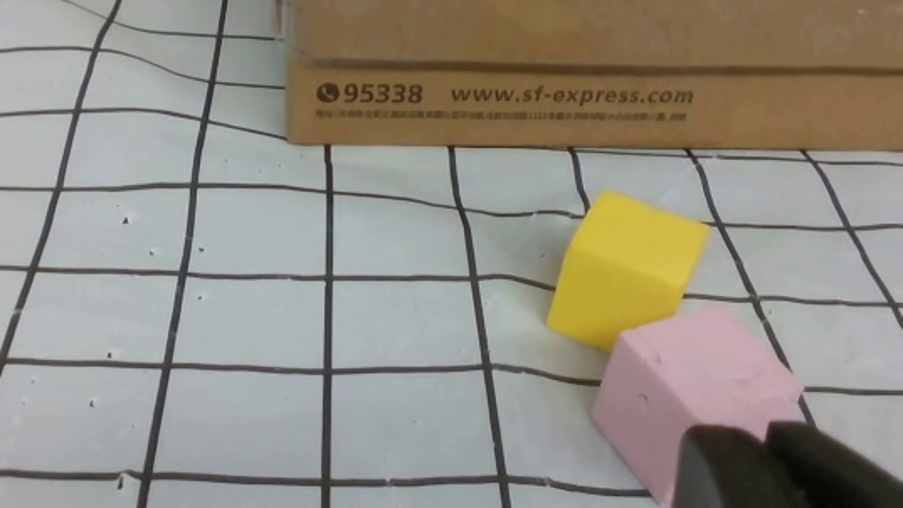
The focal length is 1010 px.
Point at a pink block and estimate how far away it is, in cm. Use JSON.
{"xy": [688, 370], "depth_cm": 26.9}
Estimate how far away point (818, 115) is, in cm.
39.9
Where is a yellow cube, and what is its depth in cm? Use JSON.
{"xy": [631, 254], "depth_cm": 30.3}
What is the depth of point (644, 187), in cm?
38.6
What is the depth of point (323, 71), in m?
0.368
